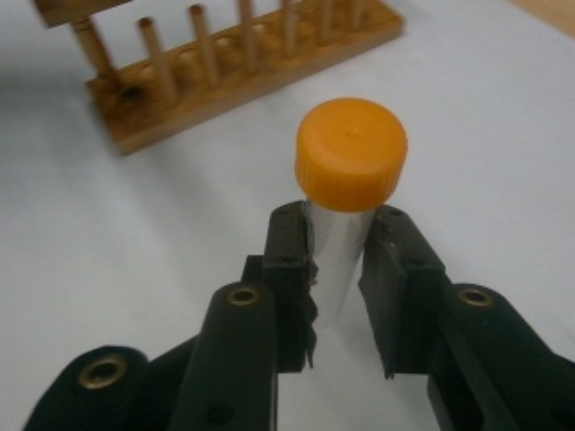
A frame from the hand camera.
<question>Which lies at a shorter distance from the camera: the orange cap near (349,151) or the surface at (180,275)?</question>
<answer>the orange cap near (349,151)</answer>
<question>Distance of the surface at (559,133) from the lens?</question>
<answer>26.0cm</answer>
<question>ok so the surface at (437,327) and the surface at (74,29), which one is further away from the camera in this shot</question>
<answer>the surface at (74,29)</answer>
